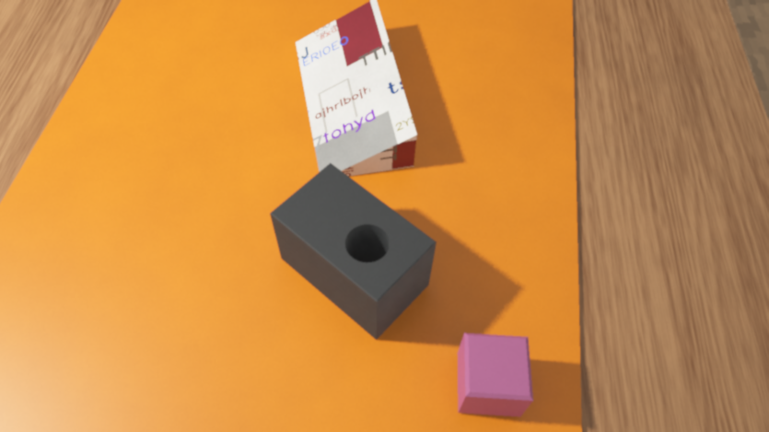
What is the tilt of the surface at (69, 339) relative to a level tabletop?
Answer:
About 0°
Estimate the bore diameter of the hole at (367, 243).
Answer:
About 0.7 in
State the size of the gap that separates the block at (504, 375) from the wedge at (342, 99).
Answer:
About 4.1 in
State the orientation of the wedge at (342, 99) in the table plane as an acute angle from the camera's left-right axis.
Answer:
About 79°
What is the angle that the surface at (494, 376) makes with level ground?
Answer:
About 0°
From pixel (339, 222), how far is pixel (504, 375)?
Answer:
About 3.5 in
